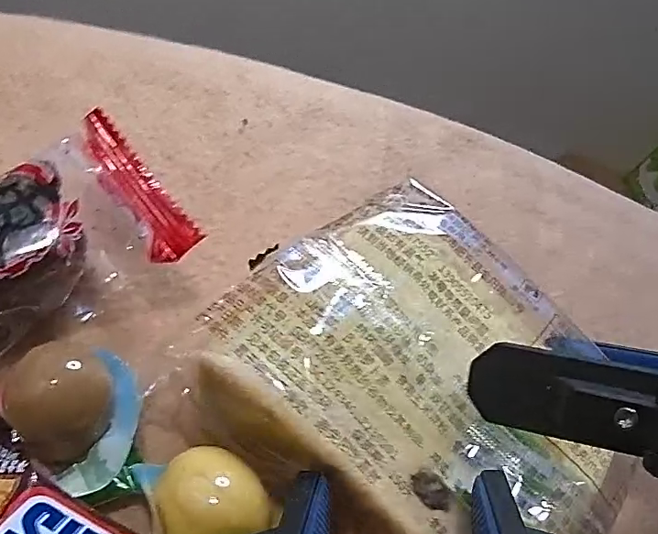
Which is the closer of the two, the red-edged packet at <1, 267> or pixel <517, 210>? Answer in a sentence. Comparing the red-edged packet at <1, 267> and pixel <517, 210>, the smaller distance from the camera belongs to the red-edged packet at <1, 267>.
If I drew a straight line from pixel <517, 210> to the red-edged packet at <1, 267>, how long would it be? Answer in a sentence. The real-world distance between pixel <517, 210> and the red-edged packet at <1, 267> is approximately 206 millimetres.
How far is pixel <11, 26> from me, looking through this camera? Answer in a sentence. The estimated depth of pixel <11, 26> from the camera is 193 millimetres.
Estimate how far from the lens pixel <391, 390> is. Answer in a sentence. From where the picture was taken, pixel <391, 390> is about 128 millimetres away.
